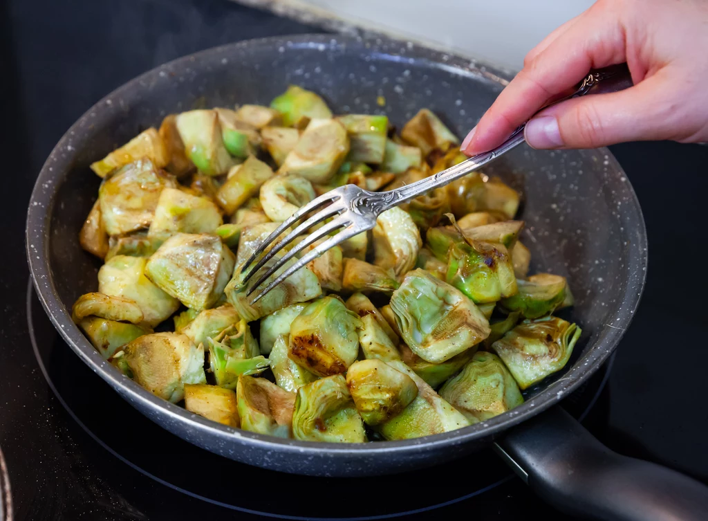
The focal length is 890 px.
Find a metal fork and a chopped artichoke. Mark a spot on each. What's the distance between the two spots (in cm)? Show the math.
Metal fork: pixel (372, 205), depth ≈ 37.4 cm
Chopped artichoke: pixel (436, 317), depth ≈ 36.9 cm
Gap in the image plane ≈ 5.4 cm
Depth gap = 37.4 - 36.9 = 0.5 cm
Straight-line distance = √(gap in the image plane² + depth gap²) = √(5.4² + 0.5²) = 5.4 cm
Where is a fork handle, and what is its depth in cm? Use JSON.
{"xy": [514, 140], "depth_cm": 37.4}
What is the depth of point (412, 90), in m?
0.492
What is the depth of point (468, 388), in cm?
37.0
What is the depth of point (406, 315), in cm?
36.6
